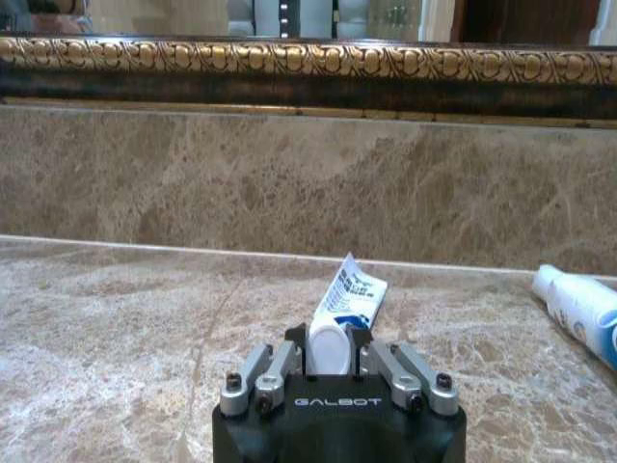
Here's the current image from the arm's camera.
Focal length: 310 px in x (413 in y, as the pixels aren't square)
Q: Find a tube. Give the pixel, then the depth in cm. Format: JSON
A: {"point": [352, 292], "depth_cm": 30}
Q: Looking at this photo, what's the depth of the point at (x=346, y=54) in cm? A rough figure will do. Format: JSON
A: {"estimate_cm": 31}
